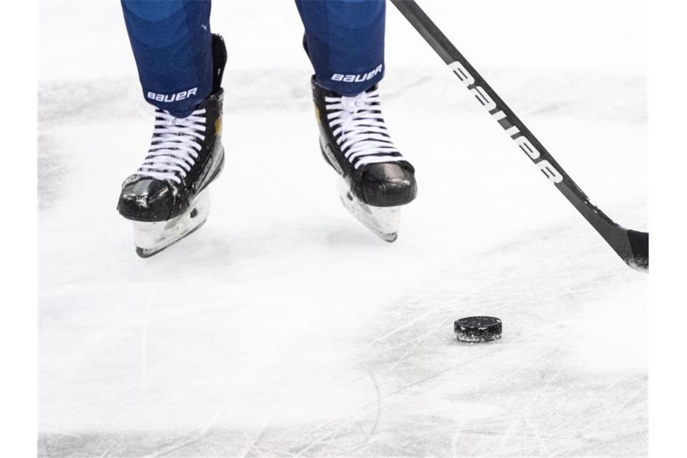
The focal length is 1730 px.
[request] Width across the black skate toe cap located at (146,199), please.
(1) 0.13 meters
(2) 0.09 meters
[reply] 2
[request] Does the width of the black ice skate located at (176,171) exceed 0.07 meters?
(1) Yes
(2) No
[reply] 1
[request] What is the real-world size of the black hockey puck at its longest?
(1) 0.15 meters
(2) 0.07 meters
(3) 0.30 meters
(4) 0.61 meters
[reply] 2
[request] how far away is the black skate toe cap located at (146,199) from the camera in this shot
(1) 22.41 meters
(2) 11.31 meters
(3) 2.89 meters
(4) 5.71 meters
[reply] 3
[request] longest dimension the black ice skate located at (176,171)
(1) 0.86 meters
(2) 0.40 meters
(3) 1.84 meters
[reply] 2
